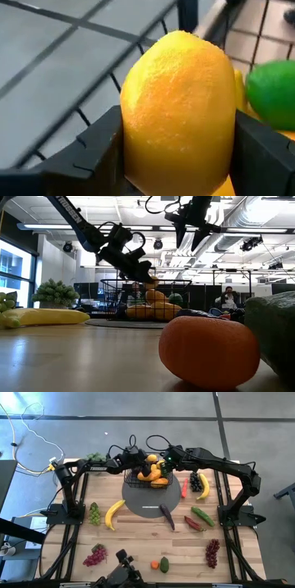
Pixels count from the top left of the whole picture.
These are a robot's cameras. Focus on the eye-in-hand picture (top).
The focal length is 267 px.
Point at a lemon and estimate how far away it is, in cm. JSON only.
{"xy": [179, 116], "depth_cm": 8.3}
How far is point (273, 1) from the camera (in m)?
0.379
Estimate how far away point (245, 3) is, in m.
0.389
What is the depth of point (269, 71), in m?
0.203
